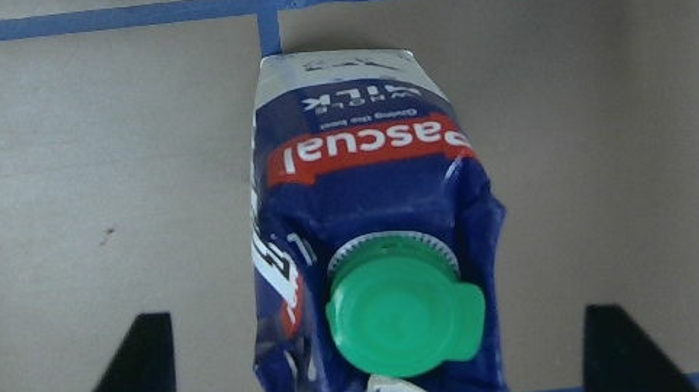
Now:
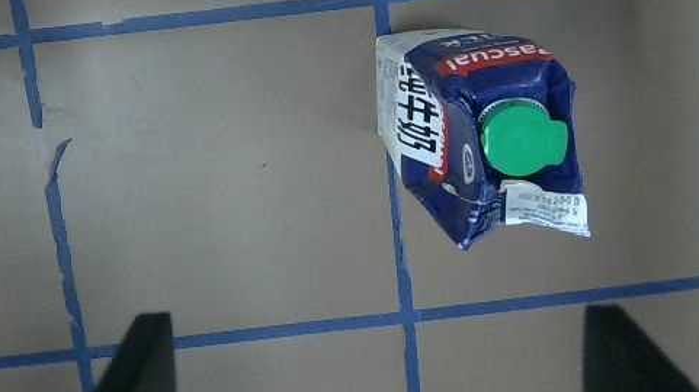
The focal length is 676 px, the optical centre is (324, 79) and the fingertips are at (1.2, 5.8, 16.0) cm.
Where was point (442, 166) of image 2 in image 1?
[296, 308]
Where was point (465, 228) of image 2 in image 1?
out of view
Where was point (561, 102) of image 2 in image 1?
[478, 243]
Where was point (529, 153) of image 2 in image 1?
[414, 340]
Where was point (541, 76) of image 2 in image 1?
[444, 189]
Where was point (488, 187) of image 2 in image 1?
[342, 389]
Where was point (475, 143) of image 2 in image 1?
[317, 318]
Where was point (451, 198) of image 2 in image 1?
[291, 385]
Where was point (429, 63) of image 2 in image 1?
[261, 149]
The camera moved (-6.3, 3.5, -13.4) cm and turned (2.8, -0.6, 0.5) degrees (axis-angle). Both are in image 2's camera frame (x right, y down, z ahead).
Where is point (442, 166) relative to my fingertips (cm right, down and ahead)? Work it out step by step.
In image 1: (296, 308)
Lens distortion: small
Without the rotation = (296, 308) rotated by (-2.8, 0.6, -0.5) degrees = (305, 346)
Parallax in y = 346 - 166 = 180 px
Pixels from centre = 346 - 79 = 267 px
Depth = (focal length · move down - pixels from centre · move ahead) / parallax = (676 · 3.5 - 267 · (-13.4)) / 180 = (2366 - (-3577.8)) / 180 = 5943.8 / 180 = 33.0 cm
Right of the camera = (x - centre x) · depth / focal length = (442 - 324) · 33.0 / 676 = 5.8 cm
Down from the camera = (y - centre y) · depth / focal length = (166 - 79) · 33.0 / 676 = 4.2 cm
Offset = (right, down, depth) - fingertips = (5.8, 4.2, 33.0) - (1.2, 5.8, 16.0) = (4.6, -1.6, 17.0) cm
Would closing now pinch that exact spot? no
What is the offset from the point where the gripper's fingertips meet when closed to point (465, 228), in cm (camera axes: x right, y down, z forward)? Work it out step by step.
In image 1: out of view, so can't triangulate
Depth ≈ 28.2 cm
Right of the camera = (x - centre x) · depth / focal length = (465 - 324) · 28.2 / 676 = 5.9 cm
Down from the camera = (y - centre y) · depth / focal length = (228 - 79) · 28.2 / 676 = 6.2 cm
Offset = (right, down, depth) - fingertips = (5.9, 6.2, 28.2) - (1.2, 5.8, 16.0) = (4.7, 0.4, 12.2) cm
Would closing now pinch that exact spot? no
